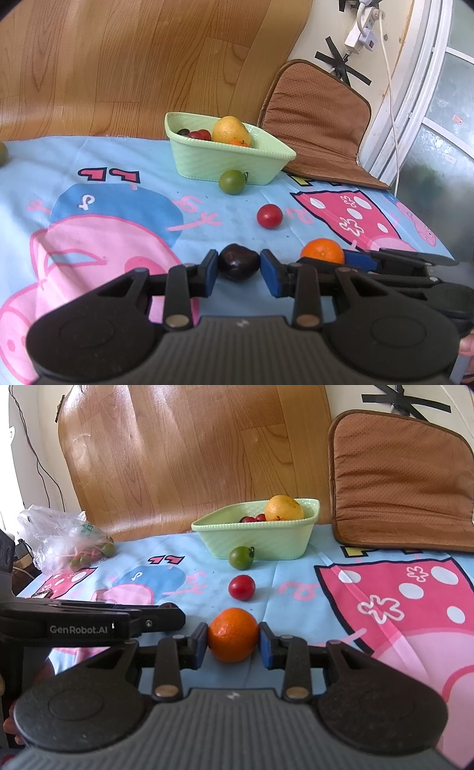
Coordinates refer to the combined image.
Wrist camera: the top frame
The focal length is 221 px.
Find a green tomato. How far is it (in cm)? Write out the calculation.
Position in the image: (231, 181)
Edge pixels: (219, 178), (245, 185)
Size in pixels = sqrt((245 - 219)^2 + (185 - 178)^2) = 27 px
Actual size ≈ 3.1 cm
Depth = focal length * actual size / size in pixels = 221 * 3.1 / 27 = 25.4 cm
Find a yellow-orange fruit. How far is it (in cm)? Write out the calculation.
Position in the image: (231, 130)
Edge pixels: (213, 129), (247, 130)
Size in pixels = sqrt((247 - 213)^2 + (130 - 129)^2) = 34 px
Actual size ≈ 5.5 cm
Depth = focal length * actual size / size in pixels = 221 * 5.5 / 34 = 35.8 cm
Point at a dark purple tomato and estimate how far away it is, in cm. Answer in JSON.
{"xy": [238, 265], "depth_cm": 13.9}
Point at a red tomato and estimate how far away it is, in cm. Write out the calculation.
Position in the image: (268, 216)
Edge pixels: (260, 207), (279, 226)
Size in pixels = sqrt((279 - 260)^2 + (226 - 207)^2) = 27 px
Actual size ≈ 2.6 cm
Depth = focal length * actual size / size in pixels = 221 * 2.6 / 27 = 21.3 cm
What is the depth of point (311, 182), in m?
0.364
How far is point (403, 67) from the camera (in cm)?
45.9
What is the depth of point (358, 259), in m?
0.169
